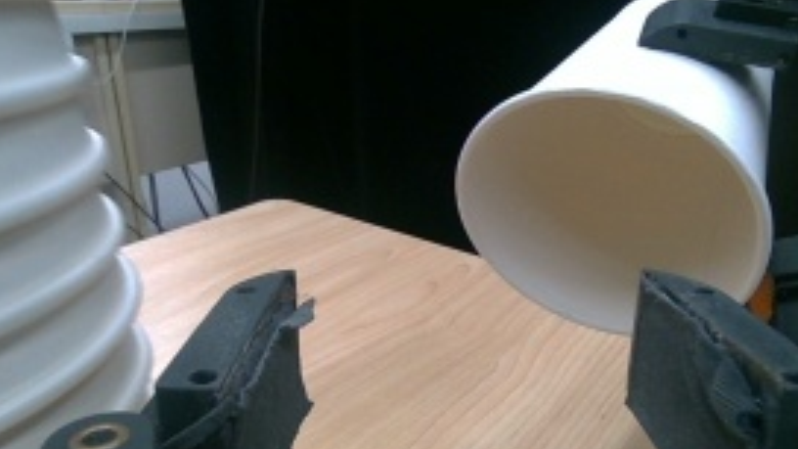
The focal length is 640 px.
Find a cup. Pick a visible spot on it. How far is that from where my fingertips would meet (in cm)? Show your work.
Where the fingertips would meet: pixel (454, 324), depth ≈ 11.4 cm
Cup: pixel (611, 171), depth ≈ 18.9 cm
Ahead = object depth - fingertip depth = 18.9 - 11.4 = 7.5 cm
Right of the fingertips ≈ 5.3 cm
Down from the fingertips ≈ -4.0 cm
Total distance = √(ahead² + right² + down²) = √(7.5² + 5.3² + (-4.0)²) = 10.0 cm
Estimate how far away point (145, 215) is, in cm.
169.2
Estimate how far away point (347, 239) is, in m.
0.555
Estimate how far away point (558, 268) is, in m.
0.207
